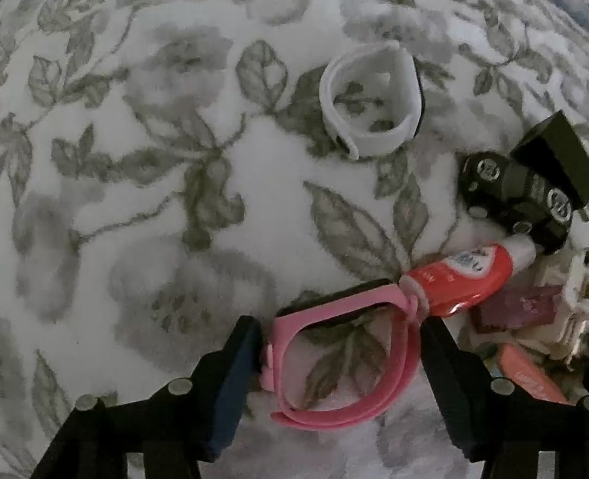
Prompt: How far from the surface at (444, 169) is the surface at (361, 371)? Round it.
Response: roughly 11cm

Prompt: Which is farther from the spot the photo was taken from, the surface at (179, 277) or the surface at (370, 120)?
Response: the surface at (370, 120)

Prompt: Estimate depth: the surface at (244, 467). Round it.
Response: roughly 11cm

Prompt: Depth check: which is nearer the camera, the surface at (361, 371) or the surface at (444, 169)?
Response: the surface at (361, 371)

Prompt: Distance of the surface at (370, 120) relative to the surface at (100, 187)? Round it.
Response: roughly 13cm

Prompt: Which of these is closer to the viewer: the surface at (100, 187) or the surface at (507, 394)?
Response: the surface at (507, 394)

